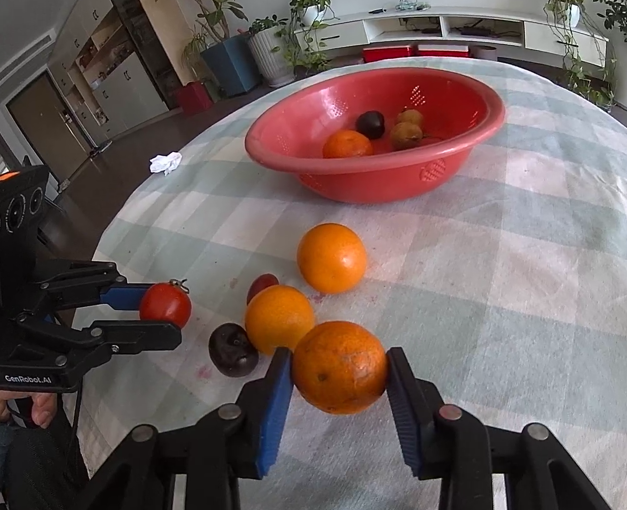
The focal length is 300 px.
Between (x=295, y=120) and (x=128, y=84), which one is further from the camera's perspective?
(x=128, y=84)

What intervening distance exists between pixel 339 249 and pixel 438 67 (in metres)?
0.404

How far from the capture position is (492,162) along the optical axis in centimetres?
20.3

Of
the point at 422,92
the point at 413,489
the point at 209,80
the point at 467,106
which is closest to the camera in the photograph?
the point at 413,489

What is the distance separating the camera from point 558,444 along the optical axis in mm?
48

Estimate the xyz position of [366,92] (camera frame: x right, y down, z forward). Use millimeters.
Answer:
(50, -166, 272)

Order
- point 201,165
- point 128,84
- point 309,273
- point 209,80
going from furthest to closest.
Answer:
1. point 128,84
2. point 209,80
3. point 201,165
4. point 309,273

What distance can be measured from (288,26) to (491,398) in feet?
7.957

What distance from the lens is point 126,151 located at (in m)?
2.818

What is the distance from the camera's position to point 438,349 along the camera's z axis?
13.2 centimetres

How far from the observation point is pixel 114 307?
17.2cm

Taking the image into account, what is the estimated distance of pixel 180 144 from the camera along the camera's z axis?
81.32 inches

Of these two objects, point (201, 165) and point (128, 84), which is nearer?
point (201, 165)

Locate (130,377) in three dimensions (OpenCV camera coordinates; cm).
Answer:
(-14.0, 8.8, 18.2)

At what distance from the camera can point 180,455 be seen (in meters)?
0.064

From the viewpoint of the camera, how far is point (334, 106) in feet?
0.910

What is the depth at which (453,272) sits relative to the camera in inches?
6.14

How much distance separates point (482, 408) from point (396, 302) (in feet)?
0.239

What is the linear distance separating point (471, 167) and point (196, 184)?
0.288 meters

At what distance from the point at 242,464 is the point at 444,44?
86.67 inches

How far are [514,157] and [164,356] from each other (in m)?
0.310

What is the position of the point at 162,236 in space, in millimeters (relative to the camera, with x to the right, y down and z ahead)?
(-158, -21, 286)
